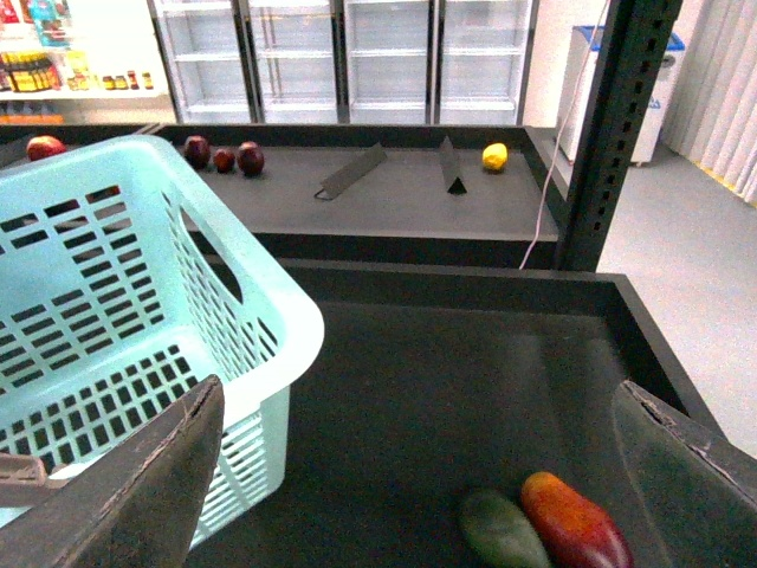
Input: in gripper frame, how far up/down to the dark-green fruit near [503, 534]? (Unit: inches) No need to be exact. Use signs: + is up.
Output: -14
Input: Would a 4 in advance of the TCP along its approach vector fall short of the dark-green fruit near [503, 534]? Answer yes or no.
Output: yes
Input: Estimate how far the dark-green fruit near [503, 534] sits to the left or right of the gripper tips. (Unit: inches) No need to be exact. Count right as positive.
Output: 4
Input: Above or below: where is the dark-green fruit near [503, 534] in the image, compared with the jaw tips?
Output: below
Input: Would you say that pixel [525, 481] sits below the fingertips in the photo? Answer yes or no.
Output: yes
